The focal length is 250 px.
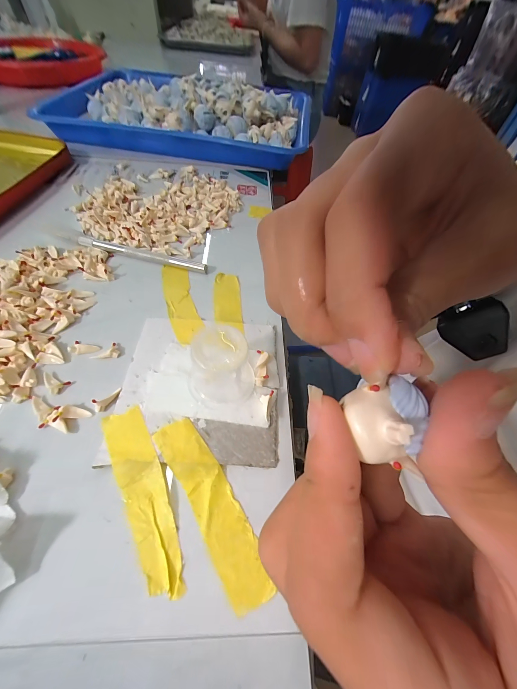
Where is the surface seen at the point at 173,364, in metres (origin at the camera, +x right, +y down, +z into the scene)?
(-0.051, 0.012, 0.154)

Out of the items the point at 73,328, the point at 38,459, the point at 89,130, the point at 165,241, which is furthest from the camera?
the point at 89,130

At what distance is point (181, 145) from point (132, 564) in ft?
1.254

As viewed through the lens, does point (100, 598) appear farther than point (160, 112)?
No

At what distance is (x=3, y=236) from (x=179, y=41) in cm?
87.6

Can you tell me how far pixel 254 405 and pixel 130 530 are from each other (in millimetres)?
80

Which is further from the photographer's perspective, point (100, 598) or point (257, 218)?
point (257, 218)

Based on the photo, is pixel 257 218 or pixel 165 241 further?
pixel 257 218

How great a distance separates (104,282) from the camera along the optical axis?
0.641ft

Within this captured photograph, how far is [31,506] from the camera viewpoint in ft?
0.379

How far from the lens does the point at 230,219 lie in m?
0.255

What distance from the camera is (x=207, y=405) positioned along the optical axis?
0.461 feet

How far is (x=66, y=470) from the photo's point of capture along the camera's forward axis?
12.4 centimetres

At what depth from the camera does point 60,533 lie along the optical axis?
111 millimetres

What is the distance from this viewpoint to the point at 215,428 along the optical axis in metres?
0.138

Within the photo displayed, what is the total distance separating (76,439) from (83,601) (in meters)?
0.066

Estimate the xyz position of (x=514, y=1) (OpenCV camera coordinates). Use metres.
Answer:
(1.099, -1.472, 1.092)

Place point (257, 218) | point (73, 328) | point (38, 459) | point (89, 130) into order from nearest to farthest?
point (38, 459) < point (73, 328) < point (257, 218) < point (89, 130)

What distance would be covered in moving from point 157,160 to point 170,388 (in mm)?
310

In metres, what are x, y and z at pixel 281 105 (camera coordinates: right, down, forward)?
(0.031, -0.317, 0.336)

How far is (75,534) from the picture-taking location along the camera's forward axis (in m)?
0.111

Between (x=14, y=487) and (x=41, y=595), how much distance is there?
4.7 centimetres

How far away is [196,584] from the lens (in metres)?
0.105
